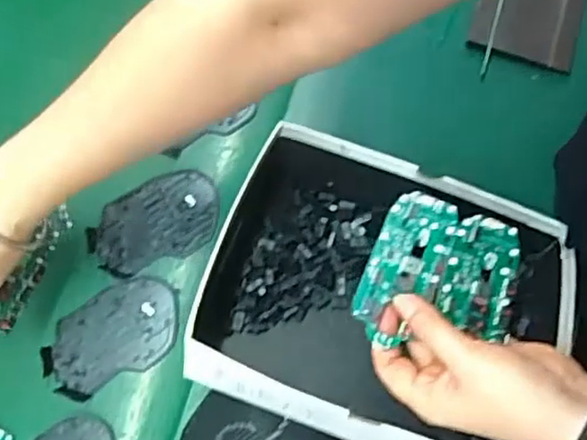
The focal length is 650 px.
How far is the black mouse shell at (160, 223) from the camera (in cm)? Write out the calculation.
Endpoints: (88, 247), (219, 199)
Actual span: about 12.2 cm
Apparent span = sqrt((219 - 88)^2 + (247 - 199)^2) = 140 px
Depth = focal length * actual span / apparent span = 650 * 12.2 / 140 = 56.6 cm
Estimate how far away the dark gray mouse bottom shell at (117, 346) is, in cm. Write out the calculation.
Endpoints: (45, 377), (172, 288)
Actual span: about 13.1 cm
Apparent span = sqrt((172 - 45)^2 + (377 - 288)^2) = 155 px
Depth = focal length * actual span / apparent span = 650 * 13.1 / 155 = 54.9 cm
